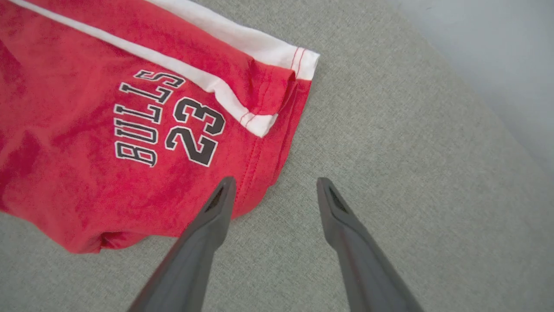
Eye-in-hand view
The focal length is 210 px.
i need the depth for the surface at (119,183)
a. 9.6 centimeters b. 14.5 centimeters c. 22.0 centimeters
b
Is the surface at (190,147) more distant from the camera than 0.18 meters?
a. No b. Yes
a
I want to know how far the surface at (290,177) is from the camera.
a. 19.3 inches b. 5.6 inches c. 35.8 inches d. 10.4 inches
b
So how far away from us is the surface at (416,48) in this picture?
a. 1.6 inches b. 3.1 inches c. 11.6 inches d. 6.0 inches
d
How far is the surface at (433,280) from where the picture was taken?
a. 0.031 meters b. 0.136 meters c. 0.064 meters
b
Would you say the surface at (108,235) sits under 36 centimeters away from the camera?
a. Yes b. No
a
